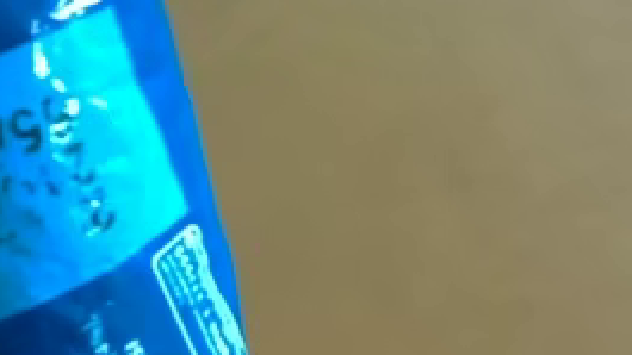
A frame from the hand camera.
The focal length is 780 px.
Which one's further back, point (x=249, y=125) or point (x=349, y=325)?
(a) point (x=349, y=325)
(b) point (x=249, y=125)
(a) point (x=349, y=325)
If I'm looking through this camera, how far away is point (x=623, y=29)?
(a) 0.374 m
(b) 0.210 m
(b) 0.210 m
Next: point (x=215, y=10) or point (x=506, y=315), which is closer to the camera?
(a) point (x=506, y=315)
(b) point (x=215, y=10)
(b) point (x=215, y=10)
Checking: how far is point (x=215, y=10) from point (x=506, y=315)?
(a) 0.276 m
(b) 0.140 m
(b) 0.140 m
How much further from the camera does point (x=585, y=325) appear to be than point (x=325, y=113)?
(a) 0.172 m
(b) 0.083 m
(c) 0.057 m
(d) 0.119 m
(c) 0.057 m
